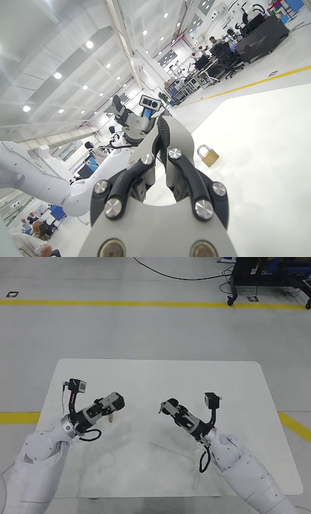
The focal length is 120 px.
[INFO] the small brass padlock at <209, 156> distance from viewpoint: 0.4m
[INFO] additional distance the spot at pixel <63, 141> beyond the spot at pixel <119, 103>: 4.7m
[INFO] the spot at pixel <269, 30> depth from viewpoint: 2.4m
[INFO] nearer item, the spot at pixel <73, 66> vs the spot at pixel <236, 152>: the spot at pixel <236, 152>
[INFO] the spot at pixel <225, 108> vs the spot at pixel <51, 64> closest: the spot at pixel <225, 108>
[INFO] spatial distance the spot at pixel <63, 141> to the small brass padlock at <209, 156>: 6.2m
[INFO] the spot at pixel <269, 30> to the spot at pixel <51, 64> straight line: 5.2m
